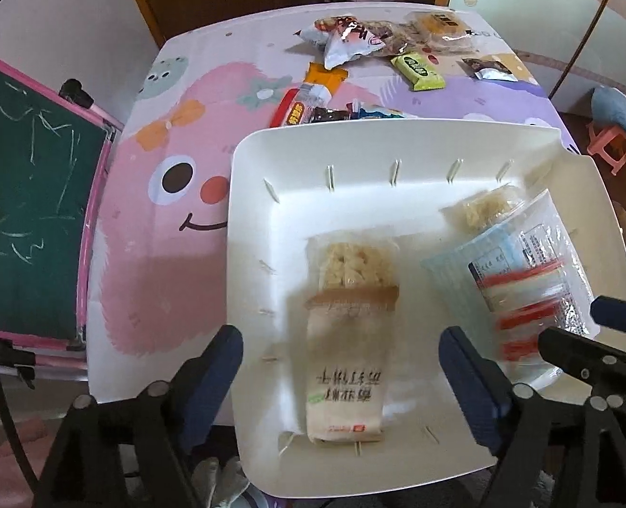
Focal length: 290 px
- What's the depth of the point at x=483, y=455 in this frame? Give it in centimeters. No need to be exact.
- Approximately 13 cm.
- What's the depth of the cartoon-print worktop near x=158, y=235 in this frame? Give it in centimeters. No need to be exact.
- Approximately 29 cm.
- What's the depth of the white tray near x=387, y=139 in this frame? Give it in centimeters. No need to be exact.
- Approximately 21 cm.
